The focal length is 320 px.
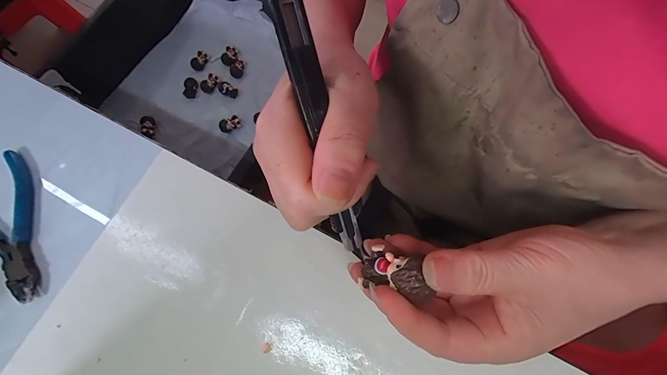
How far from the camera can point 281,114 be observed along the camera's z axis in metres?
0.147

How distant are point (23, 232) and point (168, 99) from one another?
459 millimetres

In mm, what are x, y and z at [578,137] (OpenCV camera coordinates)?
(116, -24, 150)

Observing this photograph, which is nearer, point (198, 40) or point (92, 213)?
point (92, 213)

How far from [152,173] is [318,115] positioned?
0.591 ft

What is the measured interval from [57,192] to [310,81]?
248mm

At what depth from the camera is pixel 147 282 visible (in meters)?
0.228

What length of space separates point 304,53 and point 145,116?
0.589 metres

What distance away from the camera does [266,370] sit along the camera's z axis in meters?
0.212

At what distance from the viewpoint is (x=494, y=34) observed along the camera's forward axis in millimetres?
170

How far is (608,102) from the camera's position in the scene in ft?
0.521

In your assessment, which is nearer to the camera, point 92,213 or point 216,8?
point 92,213

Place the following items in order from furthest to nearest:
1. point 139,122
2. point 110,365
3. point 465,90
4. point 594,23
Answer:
point 139,122 → point 110,365 → point 465,90 → point 594,23

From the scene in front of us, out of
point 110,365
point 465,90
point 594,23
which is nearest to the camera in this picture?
point 594,23

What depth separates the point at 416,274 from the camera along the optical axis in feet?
0.496

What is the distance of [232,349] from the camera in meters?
0.218

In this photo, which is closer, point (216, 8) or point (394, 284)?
point (394, 284)

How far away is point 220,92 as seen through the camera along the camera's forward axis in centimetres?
62.5

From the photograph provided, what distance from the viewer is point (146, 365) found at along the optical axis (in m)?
0.216

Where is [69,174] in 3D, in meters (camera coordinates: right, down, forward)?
(-0.221, -0.011, 0.265)

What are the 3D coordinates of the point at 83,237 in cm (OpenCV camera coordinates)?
(-19.4, 3.9, 24.6)

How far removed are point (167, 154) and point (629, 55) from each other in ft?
0.983

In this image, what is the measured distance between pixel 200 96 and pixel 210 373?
21.77 inches
